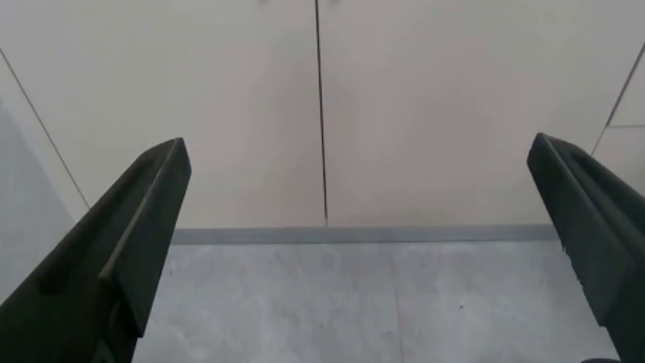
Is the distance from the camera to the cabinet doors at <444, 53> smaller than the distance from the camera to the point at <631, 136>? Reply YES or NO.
YES.
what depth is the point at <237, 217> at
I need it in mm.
Roughly 774 millimeters from the viewpoint.
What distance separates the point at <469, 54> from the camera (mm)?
542 millimeters or so.
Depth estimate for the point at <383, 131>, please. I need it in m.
I'd say 0.633 meters.
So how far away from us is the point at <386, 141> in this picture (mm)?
Its depth is about 646 millimeters.
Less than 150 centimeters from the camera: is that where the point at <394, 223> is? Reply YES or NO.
YES.
